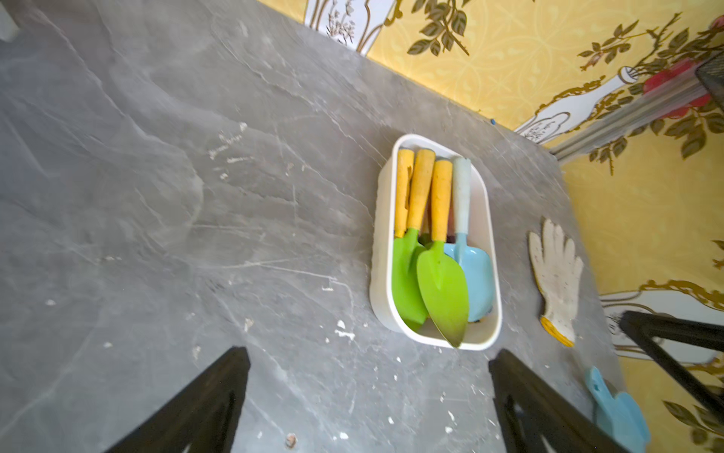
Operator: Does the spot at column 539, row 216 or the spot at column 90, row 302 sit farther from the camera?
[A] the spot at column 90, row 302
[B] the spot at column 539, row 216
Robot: B
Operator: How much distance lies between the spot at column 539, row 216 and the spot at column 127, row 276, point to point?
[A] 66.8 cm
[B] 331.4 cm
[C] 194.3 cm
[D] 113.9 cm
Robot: A
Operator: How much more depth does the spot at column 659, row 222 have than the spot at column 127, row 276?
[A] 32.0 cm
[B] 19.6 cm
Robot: A
